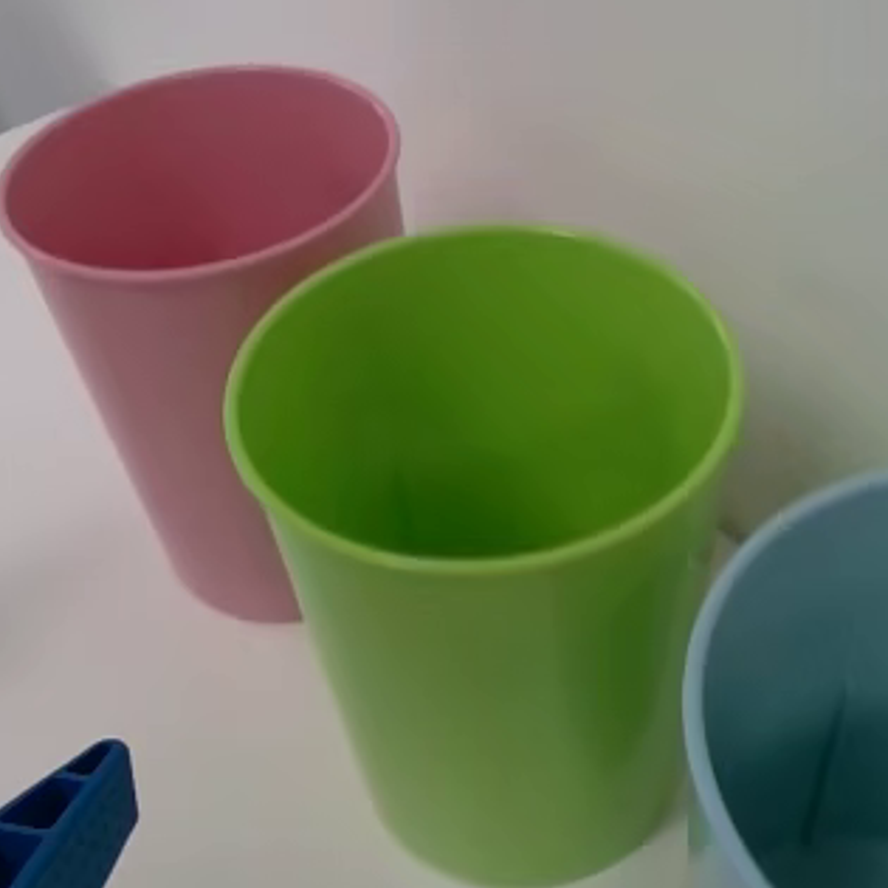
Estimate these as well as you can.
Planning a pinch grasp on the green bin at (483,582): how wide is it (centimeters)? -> Close to 14.8 cm.
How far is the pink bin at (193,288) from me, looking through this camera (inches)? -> About 15.8 in from the camera.
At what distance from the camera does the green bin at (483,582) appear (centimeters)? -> Roughly 30.4 cm from the viewpoint.
